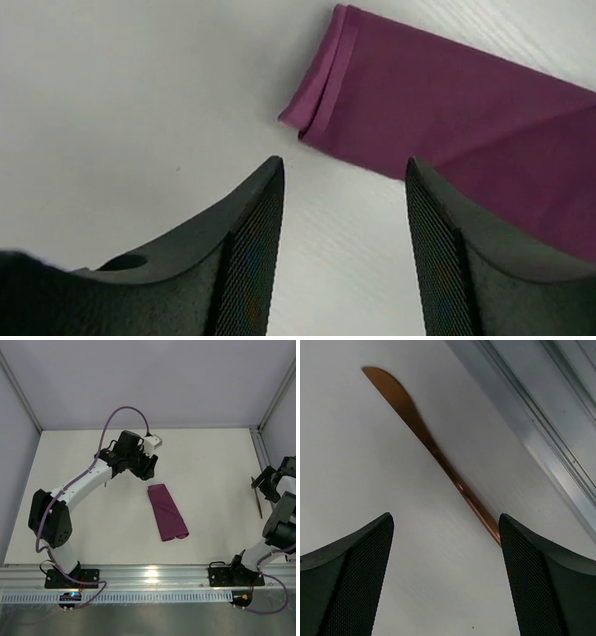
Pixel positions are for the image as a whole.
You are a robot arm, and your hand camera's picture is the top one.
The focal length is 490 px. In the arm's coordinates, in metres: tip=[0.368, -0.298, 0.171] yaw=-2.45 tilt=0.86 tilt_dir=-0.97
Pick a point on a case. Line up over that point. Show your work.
Case: at (490, 136)
Spot straight below the gripper: (320, 135)
Gap right in the picture ≈ 0.104 m
Gap up in the picture ≈ -0.002 m
Picture right, in the arm's axes = (cos(yaw), sin(yaw)) = (cos(-2.45), sin(-2.45)) = (-0.770, -0.638)
Picture up, in the arm's axes = (-sin(yaw), cos(yaw)) = (0.638, -0.770)
Move = gap right × picture right + gap up × picture up = 0.104 × (-0.770, -0.638) + (-0.002) × (0.638, -0.770) = (-0.081, -0.065) m
New position = tip + move = (0.368, -0.298) + (-0.081, -0.065) = (0.287, -0.363) m
Distance to move = √((-0.081)² + (-0.065)²) = 0.104 m
Lined up before the move (within 0.02 m)? 0.104 ≥ 0.02, so no
